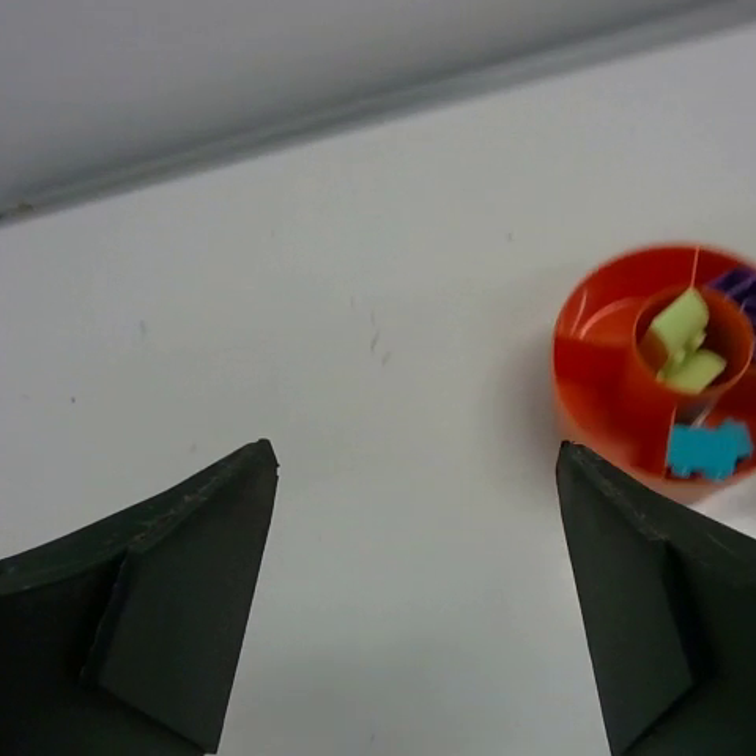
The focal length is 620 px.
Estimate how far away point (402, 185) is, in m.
0.538
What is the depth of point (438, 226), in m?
0.518
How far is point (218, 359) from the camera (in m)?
0.504
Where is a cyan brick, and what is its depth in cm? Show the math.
Location: (709, 449)
Edge pixels: (667, 450), (752, 450)
Span in pixels = 752 - 667 = 85 px
Physical span ≈ 4.0 cm
Distance = focal length × physical span / span in pixels = 620 × 4.0 / 85 = 29.2 cm
